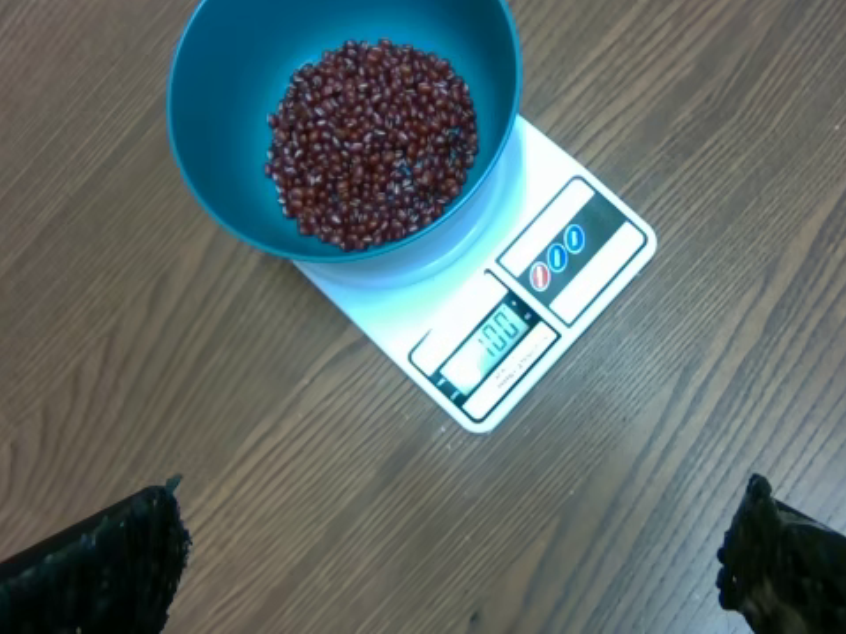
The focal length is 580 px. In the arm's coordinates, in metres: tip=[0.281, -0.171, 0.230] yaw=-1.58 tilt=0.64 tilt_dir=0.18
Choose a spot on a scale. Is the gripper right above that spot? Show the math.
Scale: at (475, 301)
Going straight down, the gripper lands at: (517, 447)
Gap right in the image: about -0.023 m
Gap up in the image: about 0.081 m
Image right, in the arm's axes = (cos(yaw), sin(yaw)) = (cos(-1.58), sin(-1.58)) = (-0.009, -1.000)
Image up, in the arm's axes = (-sin(yaw), cos(yaw)) = (1.000, -0.009)
Move = gap right * image right + gap up * image up = -0.023 * (-0.009, -1.000) + 0.081 * (1.000, -0.009) = (0.081, 0.022) m
Target = tip + move = (0.281, -0.171) + (0.081, 0.022) = (0.362, -0.149) m
Length of the move = sqrt(0.081^2 + 0.022^2) = 0.084 m
Lined up (within 0.02 m)? 0.084 >= 0.02, so no
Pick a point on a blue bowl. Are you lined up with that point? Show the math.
Blue bowl: at (253, 39)
Going straight down, the gripper lands at: (517, 447)
Gap right in the image: about -0.135 m
Gap up in the image: about 0.212 m
Image right, in the arm's axes = (cos(yaw), sin(yaw)) = (cos(-1.58), sin(-1.58)) = (-0.009, -1.000)
Image up, in the arm's axes = (-sin(yaw), cos(yaw)) = (1.000, -0.009)
Move = gap right * image right + gap up * image up = -0.135 * (-0.009, -1.000) + 0.212 * (1.000, -0.009) = (0.213, 0.133) m
Target = tip + move = (0.281, -0.171) + (0.213, 0.133) = (0.494, -0.038) m
Length of the move = sqrt(0.213^2 + 0.133^2) = 0.251 m
Lined up (within 0.02 m)? 0.251 >= 0.02, so no
